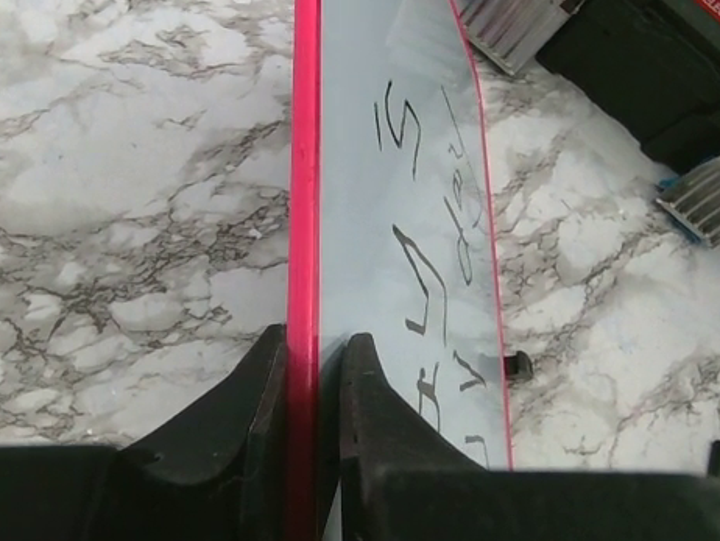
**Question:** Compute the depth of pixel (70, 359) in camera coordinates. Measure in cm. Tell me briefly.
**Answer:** The distance between the lens and pixel (70, 359) is 33.1 cm.

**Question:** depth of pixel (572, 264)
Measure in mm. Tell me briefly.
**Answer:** From the lens, pixel (572, 264) is about 472 mm away.

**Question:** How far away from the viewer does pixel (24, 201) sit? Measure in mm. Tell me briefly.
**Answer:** From the lens, pixel (24, 201) is about 347 mm away.

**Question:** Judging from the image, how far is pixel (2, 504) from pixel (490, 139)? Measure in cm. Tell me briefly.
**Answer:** Pixel (2, 504) and pixel (490, 139) are 47.7 cm apart.

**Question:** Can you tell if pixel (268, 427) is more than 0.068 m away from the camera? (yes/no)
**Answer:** yes

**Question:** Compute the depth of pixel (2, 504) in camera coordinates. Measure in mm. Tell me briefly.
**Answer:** The range from the camera to pixel (2, 504) is 33 mm.

